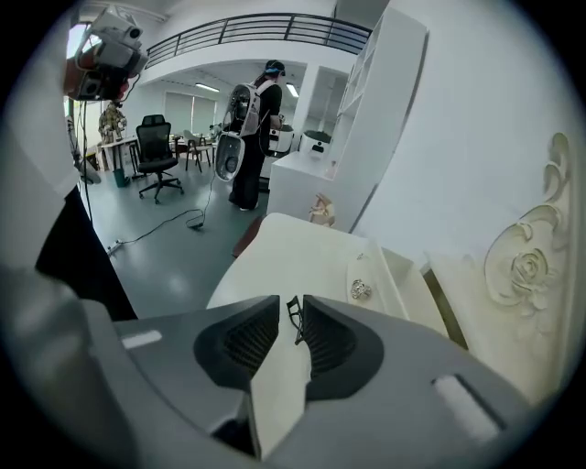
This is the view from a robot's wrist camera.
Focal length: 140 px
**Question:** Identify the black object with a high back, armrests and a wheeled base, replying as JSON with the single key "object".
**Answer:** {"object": "office chair"}

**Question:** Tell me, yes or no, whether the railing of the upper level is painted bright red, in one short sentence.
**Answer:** No, the railing is dark.

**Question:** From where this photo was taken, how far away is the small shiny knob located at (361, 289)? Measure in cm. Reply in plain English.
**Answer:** The distance between the camera and the small shiny knob located at (361, 289) comes out to 15.5 centimetres.

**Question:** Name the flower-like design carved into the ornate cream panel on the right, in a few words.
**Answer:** A carved rose with scrolls

